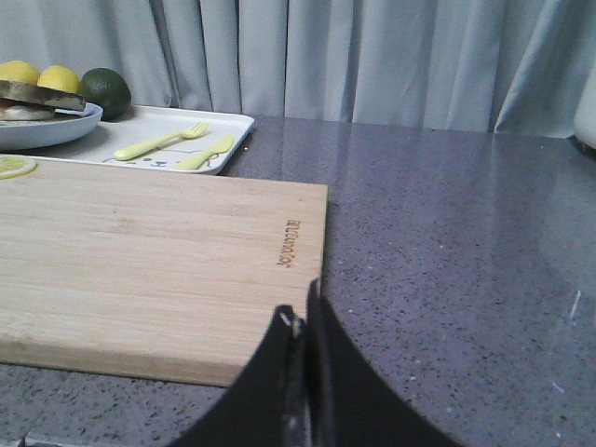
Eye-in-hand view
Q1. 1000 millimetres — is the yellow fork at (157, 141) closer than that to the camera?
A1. yep

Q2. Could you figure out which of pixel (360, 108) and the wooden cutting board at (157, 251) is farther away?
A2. pixel (360, 108)

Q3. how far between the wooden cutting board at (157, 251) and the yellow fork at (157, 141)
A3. 276 millimetres

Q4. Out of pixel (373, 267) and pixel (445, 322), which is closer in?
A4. pixel (445, 322)

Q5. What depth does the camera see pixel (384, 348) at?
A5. 249 millimetres

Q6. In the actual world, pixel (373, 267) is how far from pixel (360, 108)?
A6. 468 millimetres

